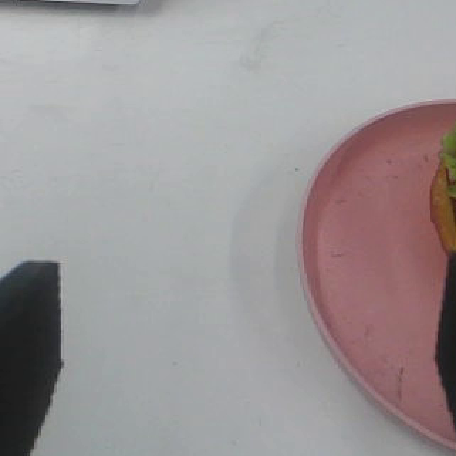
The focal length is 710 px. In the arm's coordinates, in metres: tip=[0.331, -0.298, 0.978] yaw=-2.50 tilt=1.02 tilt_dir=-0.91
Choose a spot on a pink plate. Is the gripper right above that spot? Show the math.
Pink plate: at (371, 253)
Where the gripper would land: below the picture
Gap right in the picture ≈ 0.069 m
Gap up in the picture ≈ 0.137 m
Picture right, in the arm's axes = (cos(yaw), sin(yaw)) = (cos(-2.50), sin(-2.50)) = (-0.801, -0.598)
Picture up, in the arm's axes = (-sin(yaw), cos(yaw)) = (0.598, -0.801)
Move = gap right × picture right + gap up × picture up = 0.069 × (-0.801, -0.598) + 0.137 × (0.598, -0.801) = (0.027, -0.151) m
Goal = tip + move = (0.331, -0.298) + (0.027, -0.151) = (0.358, -0.449) m
Length of the move = √(0.027² + (-0.151)²) = 0.153 m
Lined up (within 0.02 m)? 0.153 ≥ 0.02, so no
